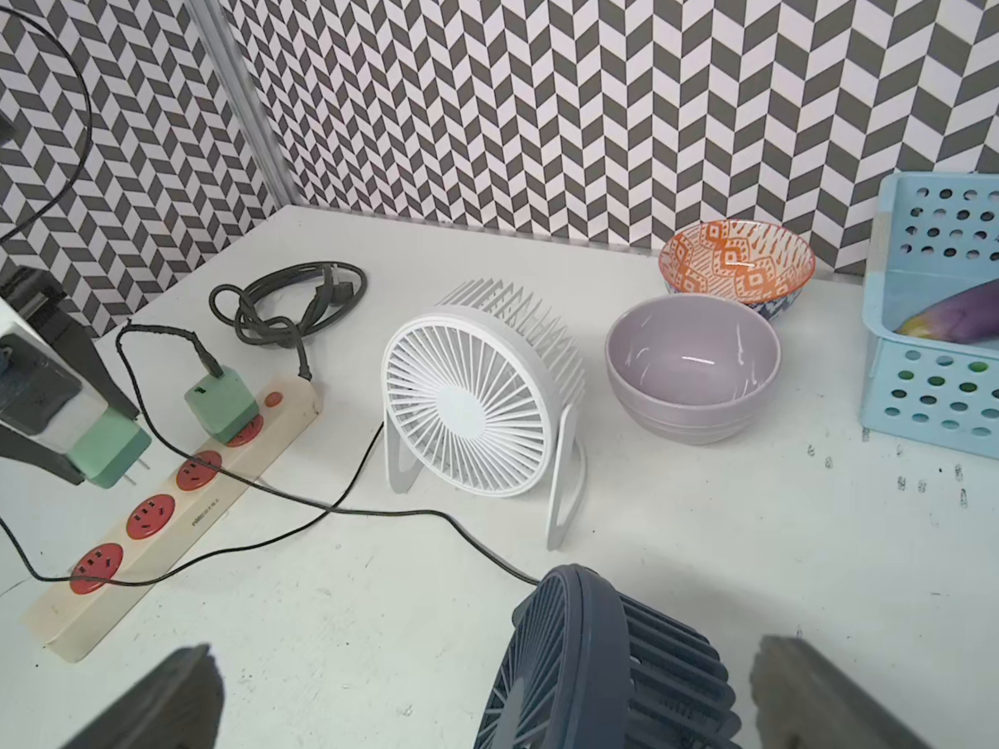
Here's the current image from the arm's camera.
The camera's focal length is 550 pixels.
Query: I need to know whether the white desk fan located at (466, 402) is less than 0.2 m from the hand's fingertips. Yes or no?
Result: no
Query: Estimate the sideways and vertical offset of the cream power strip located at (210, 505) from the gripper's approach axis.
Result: left by 7.4 in, down by 8.3 in
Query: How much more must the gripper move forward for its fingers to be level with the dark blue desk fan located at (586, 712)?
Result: ~1.6 in
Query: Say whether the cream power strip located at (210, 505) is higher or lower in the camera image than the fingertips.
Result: higher
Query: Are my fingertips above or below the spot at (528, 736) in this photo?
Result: above
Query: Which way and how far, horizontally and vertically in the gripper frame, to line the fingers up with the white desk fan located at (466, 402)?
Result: right by 0.4 in, down by 3.7 in
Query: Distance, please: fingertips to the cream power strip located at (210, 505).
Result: ~15.3 in
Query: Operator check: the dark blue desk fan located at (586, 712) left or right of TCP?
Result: right
